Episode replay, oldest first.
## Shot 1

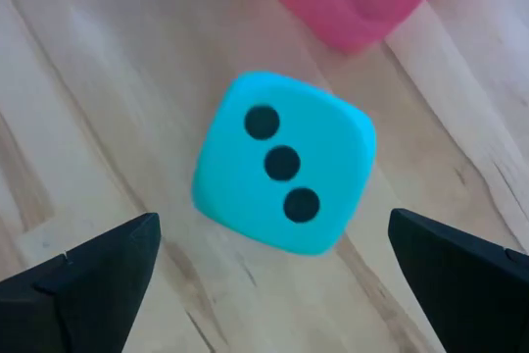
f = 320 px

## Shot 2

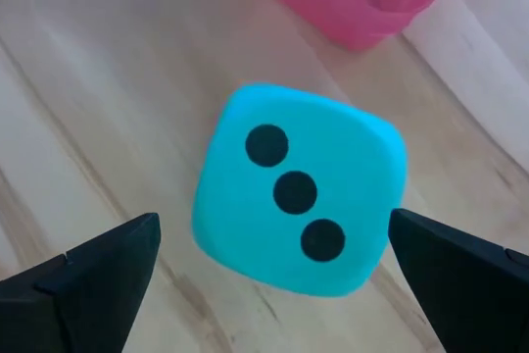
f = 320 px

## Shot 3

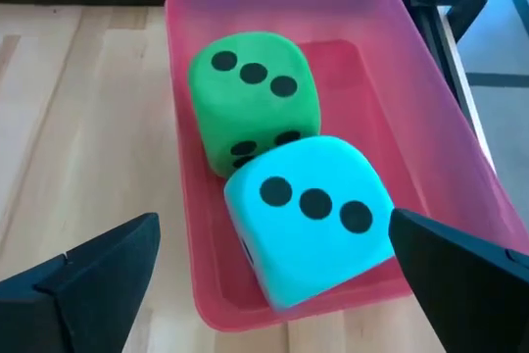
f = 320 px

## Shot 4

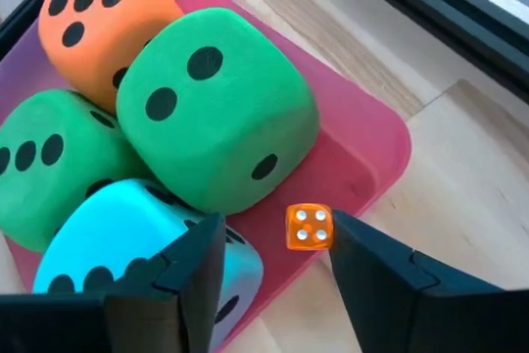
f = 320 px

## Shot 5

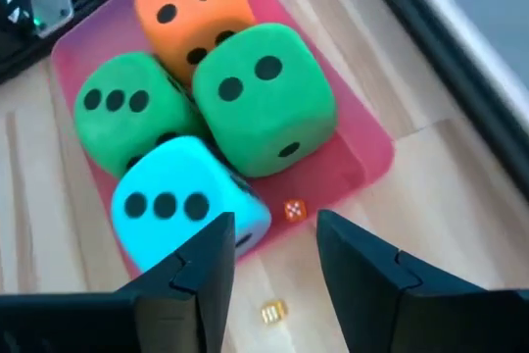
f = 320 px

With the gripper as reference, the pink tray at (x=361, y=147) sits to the right.
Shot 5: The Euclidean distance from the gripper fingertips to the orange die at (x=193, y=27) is 0.18 m.
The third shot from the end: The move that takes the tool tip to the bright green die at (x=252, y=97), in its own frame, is 0.01 m to the left, 0.03 m up and 0.10 m forward.
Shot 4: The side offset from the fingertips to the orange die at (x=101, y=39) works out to 0.09 m to the left.
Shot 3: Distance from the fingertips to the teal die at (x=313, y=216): 0.06 m.
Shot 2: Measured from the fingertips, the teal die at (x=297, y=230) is 0.02 m away.
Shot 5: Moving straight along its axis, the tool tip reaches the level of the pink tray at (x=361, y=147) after 0.14 m.
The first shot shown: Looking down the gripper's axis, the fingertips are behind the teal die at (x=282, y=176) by 0.05 m.
